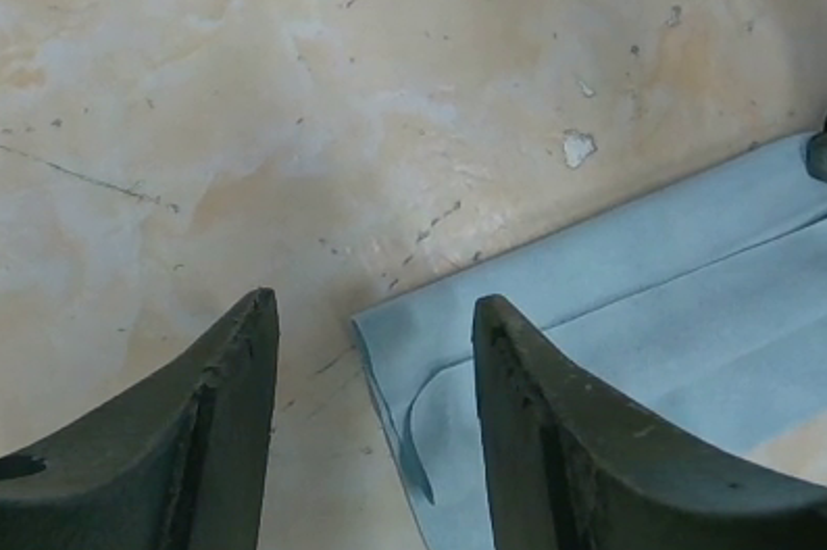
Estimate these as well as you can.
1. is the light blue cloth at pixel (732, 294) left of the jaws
no
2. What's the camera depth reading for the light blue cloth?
19.3 cm
